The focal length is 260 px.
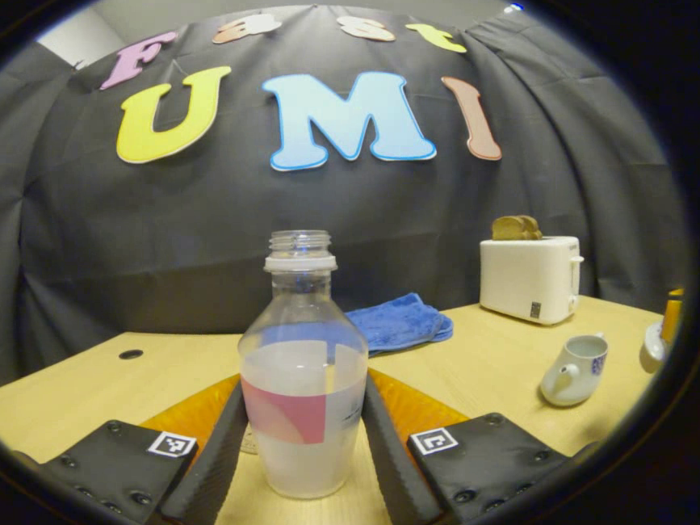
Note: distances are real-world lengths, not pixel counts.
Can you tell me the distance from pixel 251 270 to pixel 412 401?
0.478 metres

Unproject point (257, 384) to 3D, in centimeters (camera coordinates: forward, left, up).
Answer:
(9.4, 3.7, -6.0)

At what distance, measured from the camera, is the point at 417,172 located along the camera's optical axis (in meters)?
0.550

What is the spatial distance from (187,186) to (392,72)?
0.641 metres

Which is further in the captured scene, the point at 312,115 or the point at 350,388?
the point at 312,115

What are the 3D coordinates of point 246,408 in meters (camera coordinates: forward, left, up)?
(0.103, 0.047, -0.084)

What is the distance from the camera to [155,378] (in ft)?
0.984

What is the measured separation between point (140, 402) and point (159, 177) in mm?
555

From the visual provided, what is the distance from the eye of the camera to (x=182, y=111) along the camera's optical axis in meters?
0.453

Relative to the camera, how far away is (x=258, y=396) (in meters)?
0.094

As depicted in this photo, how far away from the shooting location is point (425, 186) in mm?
556

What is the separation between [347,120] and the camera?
1.679ft

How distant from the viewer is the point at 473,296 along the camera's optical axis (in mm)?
602

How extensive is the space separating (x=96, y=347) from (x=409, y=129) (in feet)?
3.264

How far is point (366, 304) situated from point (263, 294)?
0.740 ft

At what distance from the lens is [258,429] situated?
0.099 metres

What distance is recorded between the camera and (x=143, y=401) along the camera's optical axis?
22.9 cm

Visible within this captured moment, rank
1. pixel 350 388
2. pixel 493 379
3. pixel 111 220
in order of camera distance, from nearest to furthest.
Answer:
pixel 350 388 < pixel 493 379 < pixel 111 220

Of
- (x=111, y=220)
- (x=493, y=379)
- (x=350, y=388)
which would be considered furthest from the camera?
(x=111, y=220)

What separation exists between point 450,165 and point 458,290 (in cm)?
34.0

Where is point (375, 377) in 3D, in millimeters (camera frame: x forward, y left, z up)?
(128, -17, -70)

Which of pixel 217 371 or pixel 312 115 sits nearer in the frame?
pixel 217 371

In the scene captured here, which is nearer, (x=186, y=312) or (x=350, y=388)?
(x=350, y=388)
